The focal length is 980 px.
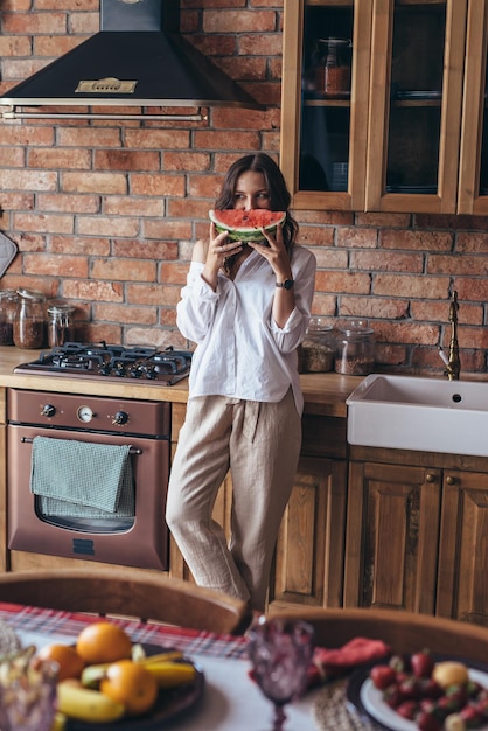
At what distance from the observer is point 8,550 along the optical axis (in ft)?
11.4

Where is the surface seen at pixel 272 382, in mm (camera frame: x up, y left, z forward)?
(-50, -84, 2883)

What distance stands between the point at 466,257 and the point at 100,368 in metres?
1.35

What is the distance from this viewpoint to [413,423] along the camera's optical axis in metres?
2.94

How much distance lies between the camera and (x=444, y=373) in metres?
3.49

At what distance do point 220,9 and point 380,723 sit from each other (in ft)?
9.67

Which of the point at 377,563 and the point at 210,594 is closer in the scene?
the point at 210,594

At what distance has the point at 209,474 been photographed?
2.97m

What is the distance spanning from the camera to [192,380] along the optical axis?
9.79ft

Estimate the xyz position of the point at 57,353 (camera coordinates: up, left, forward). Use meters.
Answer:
(0.04, 0.68, 3.59)

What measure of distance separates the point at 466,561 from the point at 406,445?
1.35 ft

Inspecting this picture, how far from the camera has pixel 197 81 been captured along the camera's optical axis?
10.6 ft

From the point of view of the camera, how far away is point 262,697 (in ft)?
4.36

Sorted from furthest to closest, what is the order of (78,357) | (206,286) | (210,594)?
(78,357)
(206,286)
(210,594)

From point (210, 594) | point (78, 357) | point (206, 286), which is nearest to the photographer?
point (210, 594)

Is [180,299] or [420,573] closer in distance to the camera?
[420,573]

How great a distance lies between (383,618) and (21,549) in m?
2.14

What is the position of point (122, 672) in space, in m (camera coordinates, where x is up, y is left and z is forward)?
(-0.38, 0.15, 1.23)

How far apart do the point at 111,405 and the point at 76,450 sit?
193 millimetres

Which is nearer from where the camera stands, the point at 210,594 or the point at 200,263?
the point at 210,594

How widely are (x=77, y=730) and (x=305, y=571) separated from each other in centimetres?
204

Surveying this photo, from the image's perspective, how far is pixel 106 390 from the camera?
3244mm

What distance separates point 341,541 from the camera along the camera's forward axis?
10.3ft
